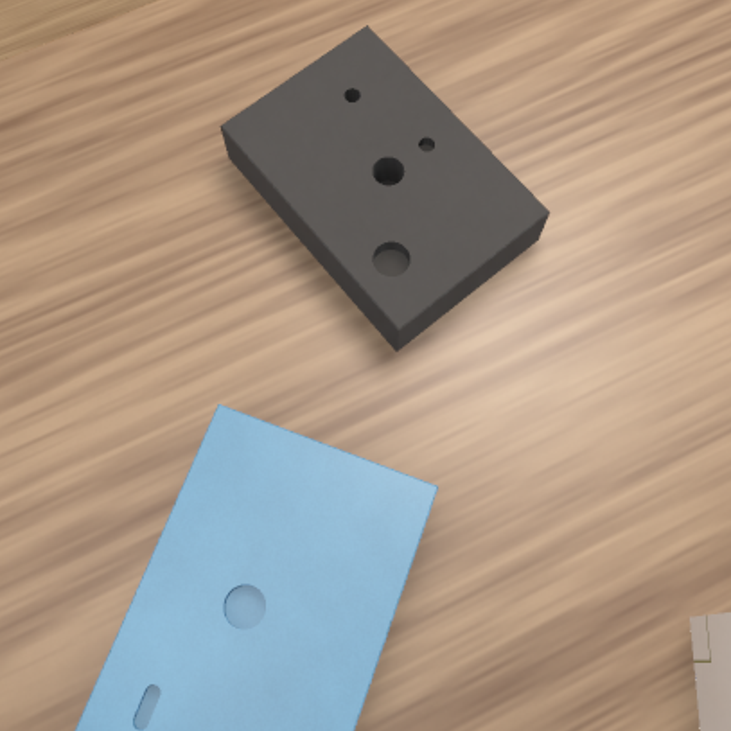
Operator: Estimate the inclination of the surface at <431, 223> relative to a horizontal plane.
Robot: 0°
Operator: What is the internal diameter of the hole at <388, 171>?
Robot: 0.01 meters
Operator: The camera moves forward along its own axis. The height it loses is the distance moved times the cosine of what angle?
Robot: 16°
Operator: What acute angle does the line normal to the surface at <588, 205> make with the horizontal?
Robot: 90°
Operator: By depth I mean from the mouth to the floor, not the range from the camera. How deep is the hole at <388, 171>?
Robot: 0.02 meters
